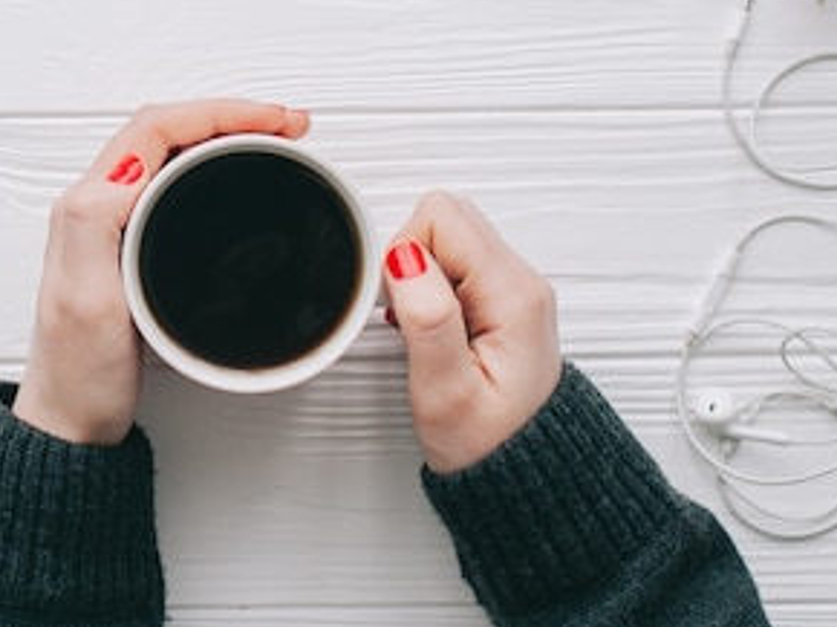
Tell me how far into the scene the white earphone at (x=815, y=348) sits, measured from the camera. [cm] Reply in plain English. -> Measured from the camera, the white earphone at (x=815, y=348) is 94.5 centimetres away.
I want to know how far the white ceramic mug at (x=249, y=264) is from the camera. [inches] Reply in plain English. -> The white ceramic mug at (x=249, y=264) sits 34.4 inches from the camera.
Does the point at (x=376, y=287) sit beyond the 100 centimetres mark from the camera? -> No
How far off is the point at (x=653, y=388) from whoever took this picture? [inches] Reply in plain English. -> The camera sees the point at (x=653, y=388) at a depth of 37.3 inches.
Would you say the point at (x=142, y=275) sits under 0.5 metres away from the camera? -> No
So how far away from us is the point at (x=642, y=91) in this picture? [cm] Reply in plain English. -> From where the picture was taken, the point at (x=642, y=91) is about 95.1 centimetres away.
